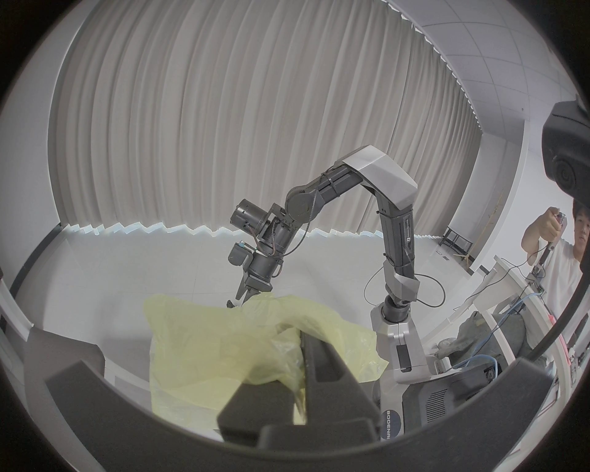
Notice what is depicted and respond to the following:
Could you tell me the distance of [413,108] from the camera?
104.2 cm

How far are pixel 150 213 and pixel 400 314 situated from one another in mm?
1745

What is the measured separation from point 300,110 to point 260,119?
313 mm

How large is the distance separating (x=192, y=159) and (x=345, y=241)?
1.622m

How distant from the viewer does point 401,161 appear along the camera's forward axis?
1337 mm

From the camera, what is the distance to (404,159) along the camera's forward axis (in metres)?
1.325

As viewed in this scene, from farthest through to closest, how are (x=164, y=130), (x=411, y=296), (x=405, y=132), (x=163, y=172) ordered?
1. (x=405, y=132)
2. (x=163, y=172)
3. (x=164, y=130)
4. (x=411, y=296)

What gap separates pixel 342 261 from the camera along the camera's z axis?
54.66 inches

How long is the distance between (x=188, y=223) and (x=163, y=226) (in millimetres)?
241

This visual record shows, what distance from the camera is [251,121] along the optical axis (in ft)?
3.194

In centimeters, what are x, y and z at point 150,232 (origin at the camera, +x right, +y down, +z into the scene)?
(-127.0, -3.7, 109.7)

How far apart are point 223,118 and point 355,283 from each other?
1.568 m

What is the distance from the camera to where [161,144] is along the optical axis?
818 mm

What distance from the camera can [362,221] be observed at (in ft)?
5.964

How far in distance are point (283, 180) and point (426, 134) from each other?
5.269 feet

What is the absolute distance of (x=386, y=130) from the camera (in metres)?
1.162

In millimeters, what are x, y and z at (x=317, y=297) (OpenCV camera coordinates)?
(144, 401, 1004)

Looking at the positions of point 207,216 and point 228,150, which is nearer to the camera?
point 228,150

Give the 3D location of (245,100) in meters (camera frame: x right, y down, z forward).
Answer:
(-0.351, -0.965, 0.880)

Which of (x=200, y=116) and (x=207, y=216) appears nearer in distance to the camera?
(x=200, y=116)

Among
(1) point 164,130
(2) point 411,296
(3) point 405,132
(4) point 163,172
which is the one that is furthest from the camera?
(3) point 405,132

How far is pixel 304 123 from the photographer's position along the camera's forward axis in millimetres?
1067

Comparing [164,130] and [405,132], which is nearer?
[164,130]
